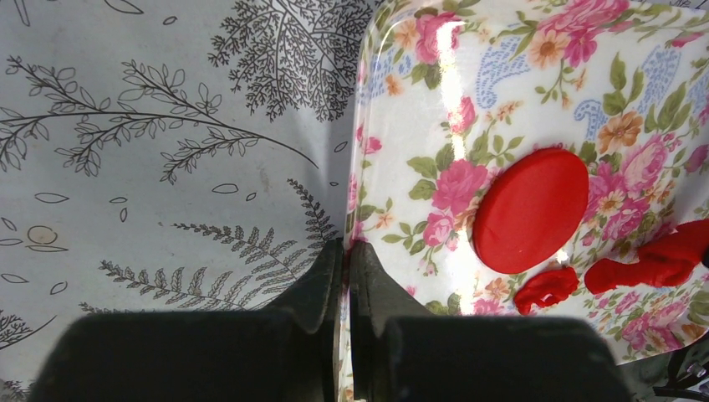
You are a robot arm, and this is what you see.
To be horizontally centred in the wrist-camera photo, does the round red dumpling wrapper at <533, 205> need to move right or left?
left

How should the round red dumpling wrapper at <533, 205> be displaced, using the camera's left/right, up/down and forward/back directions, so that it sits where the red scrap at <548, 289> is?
2.6cm to the right, 4.7cm down and 3.4cm forward

